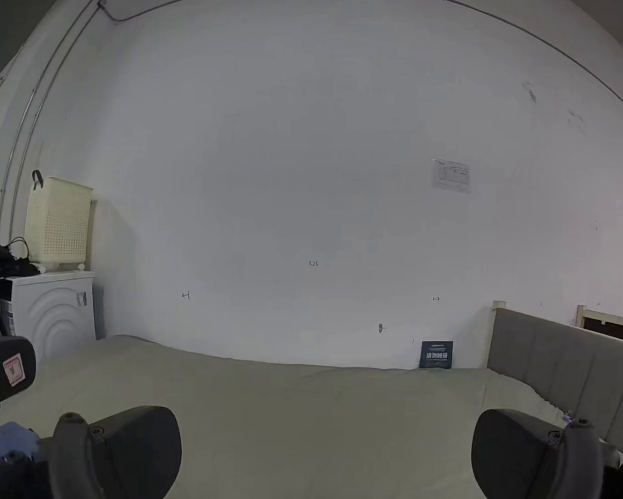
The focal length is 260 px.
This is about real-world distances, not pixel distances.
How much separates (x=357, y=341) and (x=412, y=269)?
0.427m

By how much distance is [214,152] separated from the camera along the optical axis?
1271 mm

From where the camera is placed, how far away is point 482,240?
1156mm

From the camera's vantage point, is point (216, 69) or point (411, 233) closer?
point (411, 233)

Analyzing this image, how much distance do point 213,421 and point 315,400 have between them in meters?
0.340

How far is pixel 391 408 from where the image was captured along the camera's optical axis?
70.4 centimetres

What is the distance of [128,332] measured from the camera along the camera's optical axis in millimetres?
1231

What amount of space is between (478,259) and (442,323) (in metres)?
0.377

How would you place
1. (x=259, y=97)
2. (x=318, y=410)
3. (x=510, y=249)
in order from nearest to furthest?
(x=318, y=410)
(x=510, y=249)
(x=259, y=97)

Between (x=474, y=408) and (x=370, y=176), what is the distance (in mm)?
1071

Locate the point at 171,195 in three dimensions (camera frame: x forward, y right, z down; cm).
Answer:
(127.0, -74.6, -30.1)

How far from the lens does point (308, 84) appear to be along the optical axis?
1.271 metres

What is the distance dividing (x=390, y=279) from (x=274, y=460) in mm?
916

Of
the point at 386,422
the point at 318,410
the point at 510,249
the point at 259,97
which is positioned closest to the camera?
the point at 386,422

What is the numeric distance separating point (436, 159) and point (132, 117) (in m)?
1.850

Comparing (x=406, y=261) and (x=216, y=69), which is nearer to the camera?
(x=406, y=261)

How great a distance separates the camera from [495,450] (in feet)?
0.176

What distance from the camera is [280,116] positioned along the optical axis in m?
1.264

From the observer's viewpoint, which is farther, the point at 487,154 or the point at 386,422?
the point at 487,154

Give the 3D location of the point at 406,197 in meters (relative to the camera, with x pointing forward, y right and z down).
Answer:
(1.198, 0.449, -0.259)

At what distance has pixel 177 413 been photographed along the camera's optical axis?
1.910ft

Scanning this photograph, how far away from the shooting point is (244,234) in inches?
48.34

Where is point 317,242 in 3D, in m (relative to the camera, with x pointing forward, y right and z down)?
(1.204, 0.027, -0.032)
